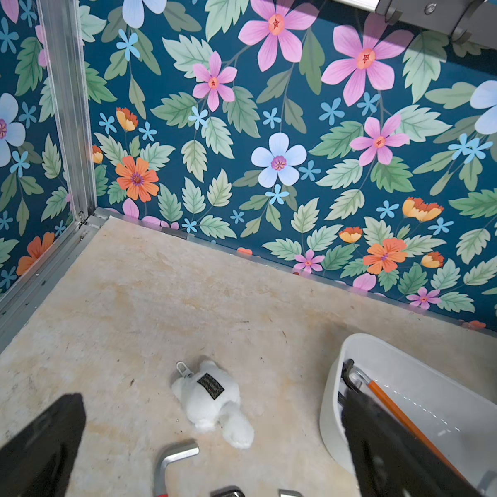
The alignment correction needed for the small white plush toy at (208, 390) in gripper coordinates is 0.013 meters left and 0.195 meters down.
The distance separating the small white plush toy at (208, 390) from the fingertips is 0.250 meters.
